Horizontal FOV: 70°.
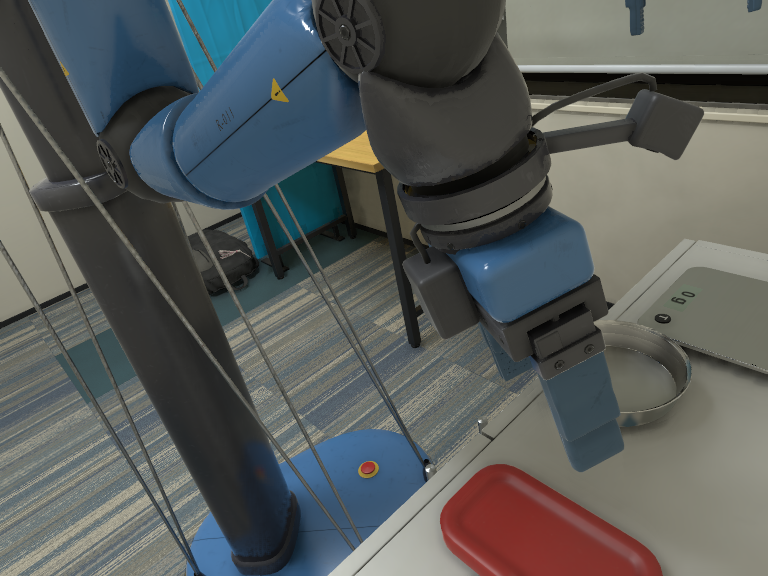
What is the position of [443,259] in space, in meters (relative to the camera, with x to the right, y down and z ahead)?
(0.028, -0.014, 0.261)

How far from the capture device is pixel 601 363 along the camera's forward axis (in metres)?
0.25

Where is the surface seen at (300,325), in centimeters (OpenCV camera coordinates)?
(-35.2, 15.8, 229.9)

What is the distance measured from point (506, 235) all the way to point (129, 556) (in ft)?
5.37

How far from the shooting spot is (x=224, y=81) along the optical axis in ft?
0.92

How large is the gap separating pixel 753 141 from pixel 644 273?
54.3cm

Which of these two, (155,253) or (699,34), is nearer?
(155,253)

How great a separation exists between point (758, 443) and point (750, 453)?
16 millimetres

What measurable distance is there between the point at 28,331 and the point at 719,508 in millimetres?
3028

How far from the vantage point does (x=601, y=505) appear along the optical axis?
1.599 feet

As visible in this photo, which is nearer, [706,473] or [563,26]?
[706,473]

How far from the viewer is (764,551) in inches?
16.90

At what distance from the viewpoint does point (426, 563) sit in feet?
1.54

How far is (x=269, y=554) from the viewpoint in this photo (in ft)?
3.45

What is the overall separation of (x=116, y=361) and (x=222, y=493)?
5.299 feet

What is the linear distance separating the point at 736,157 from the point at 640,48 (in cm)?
39.4

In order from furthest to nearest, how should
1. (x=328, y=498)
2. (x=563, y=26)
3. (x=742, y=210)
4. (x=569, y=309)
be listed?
(x=563, y=26) → (x=742, y=210) → (x=328, y=498) → (x=569, y=309)

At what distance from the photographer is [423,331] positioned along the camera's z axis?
2.11 metres

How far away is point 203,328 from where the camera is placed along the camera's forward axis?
853 mm

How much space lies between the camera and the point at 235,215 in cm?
347.6

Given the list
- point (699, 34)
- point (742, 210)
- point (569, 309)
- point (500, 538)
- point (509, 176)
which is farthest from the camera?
point (742, 210)

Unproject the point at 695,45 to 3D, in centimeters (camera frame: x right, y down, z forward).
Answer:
(80.3, -62.5, 140.4)

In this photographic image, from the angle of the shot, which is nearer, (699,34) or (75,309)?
(699,34)
